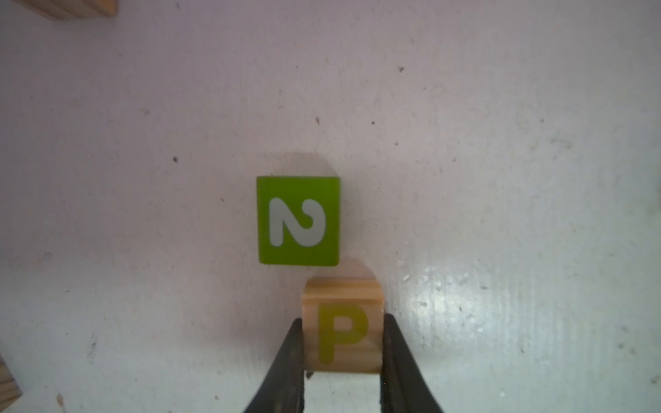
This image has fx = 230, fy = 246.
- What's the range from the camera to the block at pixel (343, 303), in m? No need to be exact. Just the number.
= 0.08
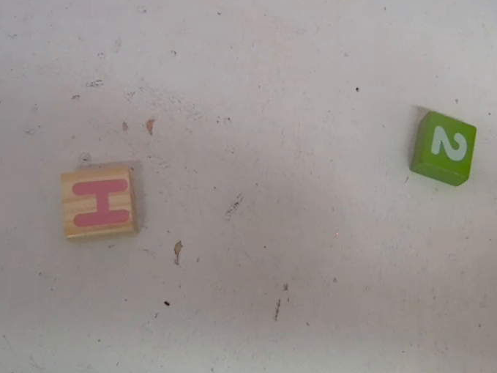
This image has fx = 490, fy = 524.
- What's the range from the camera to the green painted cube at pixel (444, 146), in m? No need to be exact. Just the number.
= 0.27
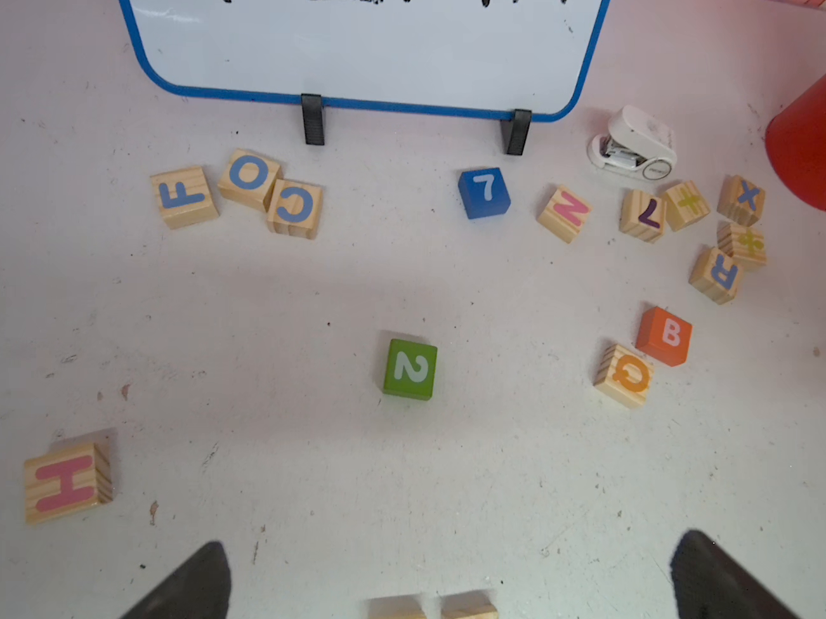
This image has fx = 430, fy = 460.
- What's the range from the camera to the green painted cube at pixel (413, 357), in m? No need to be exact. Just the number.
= 0.26
